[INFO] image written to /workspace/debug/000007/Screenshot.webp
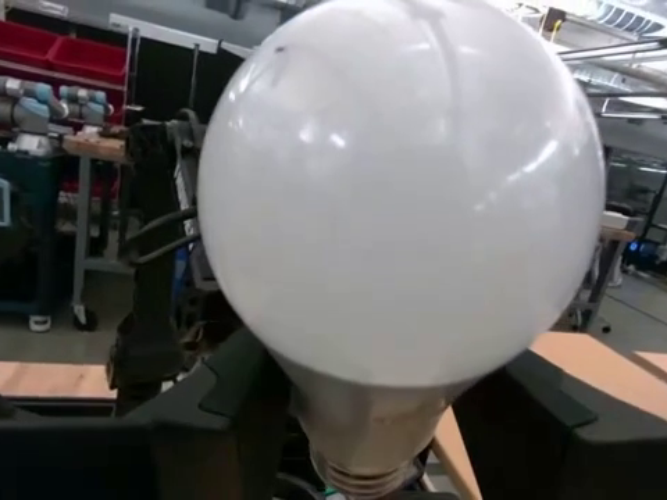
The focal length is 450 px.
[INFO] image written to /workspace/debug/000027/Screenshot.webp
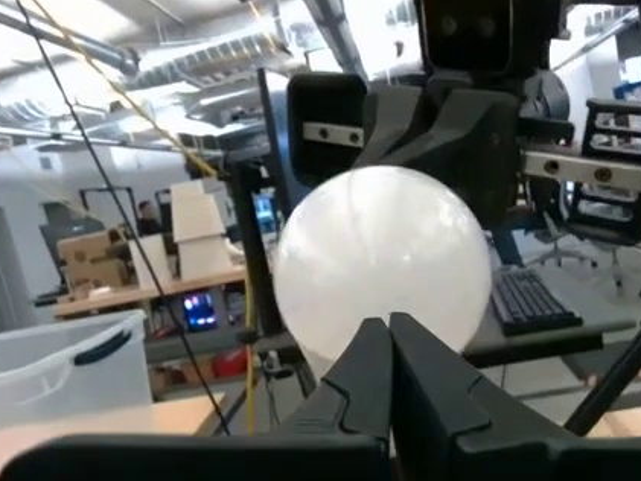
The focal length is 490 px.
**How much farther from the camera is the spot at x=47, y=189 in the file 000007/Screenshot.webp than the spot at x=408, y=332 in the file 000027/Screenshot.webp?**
195.1 centimetres

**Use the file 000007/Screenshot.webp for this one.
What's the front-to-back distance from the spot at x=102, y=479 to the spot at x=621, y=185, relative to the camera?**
about 500.7 centimetres

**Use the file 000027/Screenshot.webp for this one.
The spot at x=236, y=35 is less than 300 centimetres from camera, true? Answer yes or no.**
no

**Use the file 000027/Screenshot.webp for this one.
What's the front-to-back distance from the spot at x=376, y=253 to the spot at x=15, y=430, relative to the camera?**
about 63.2 centimetres

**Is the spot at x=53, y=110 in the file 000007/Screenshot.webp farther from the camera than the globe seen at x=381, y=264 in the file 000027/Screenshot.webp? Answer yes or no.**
yes

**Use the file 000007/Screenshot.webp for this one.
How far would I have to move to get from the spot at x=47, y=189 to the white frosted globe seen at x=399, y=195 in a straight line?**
about 240.3 centimetres

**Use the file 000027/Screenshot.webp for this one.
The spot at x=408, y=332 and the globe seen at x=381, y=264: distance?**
about 3.6 centimetres

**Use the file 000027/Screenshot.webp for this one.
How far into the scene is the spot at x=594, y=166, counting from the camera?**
about 21.2 centimetres

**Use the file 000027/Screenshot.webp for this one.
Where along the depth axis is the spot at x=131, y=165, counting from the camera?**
about 503.4 centimetres

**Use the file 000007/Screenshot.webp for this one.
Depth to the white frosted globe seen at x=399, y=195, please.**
about 5.6 centimetres

